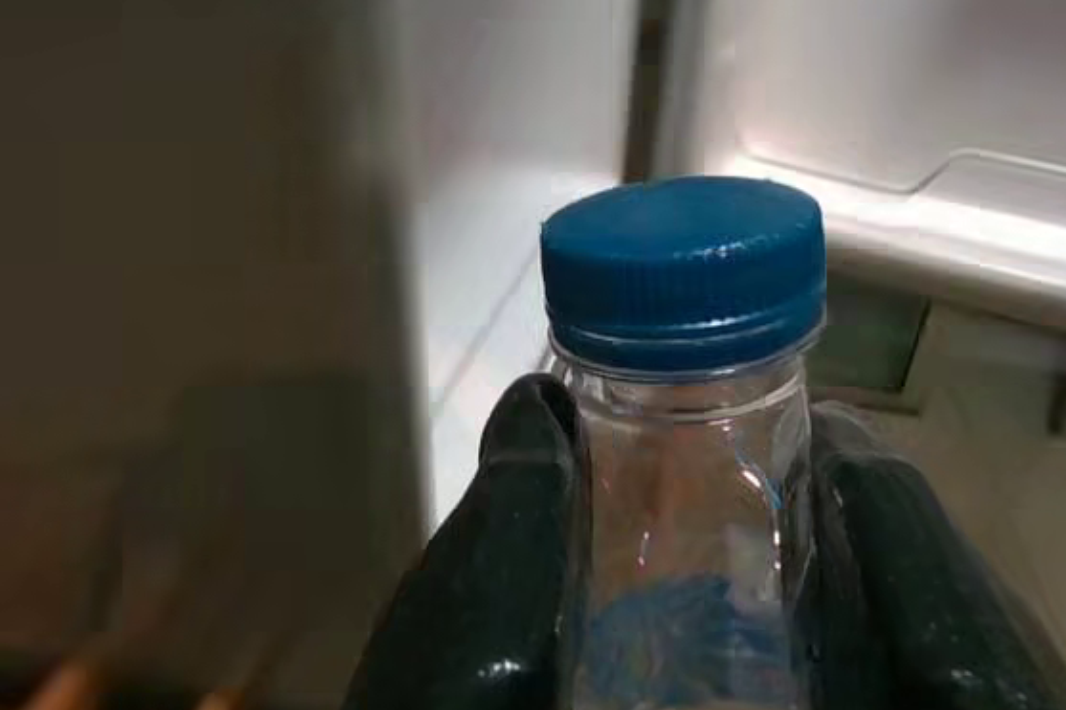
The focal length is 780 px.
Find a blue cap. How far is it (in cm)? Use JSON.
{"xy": [684, 270], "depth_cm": 7.2}
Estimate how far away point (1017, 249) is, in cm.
41.8
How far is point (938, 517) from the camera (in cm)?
7.0
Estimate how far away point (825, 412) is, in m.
0.089
